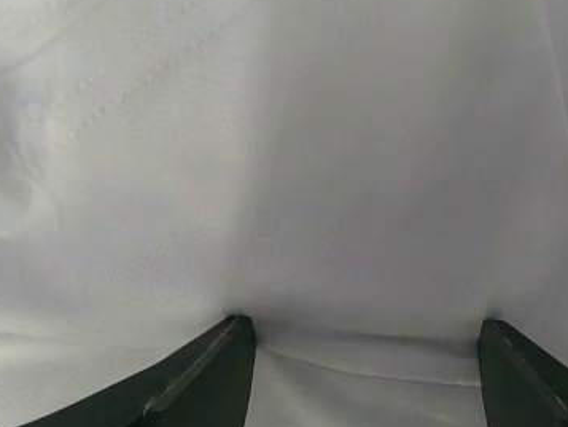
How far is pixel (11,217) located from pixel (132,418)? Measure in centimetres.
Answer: 9.5 cm
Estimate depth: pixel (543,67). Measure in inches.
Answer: 5.2 in
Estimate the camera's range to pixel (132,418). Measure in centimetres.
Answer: 8.6 cm
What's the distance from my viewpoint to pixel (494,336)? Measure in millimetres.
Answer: 128 mm
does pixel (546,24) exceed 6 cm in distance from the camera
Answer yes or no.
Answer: yes
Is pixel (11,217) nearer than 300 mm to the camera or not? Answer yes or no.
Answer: yes
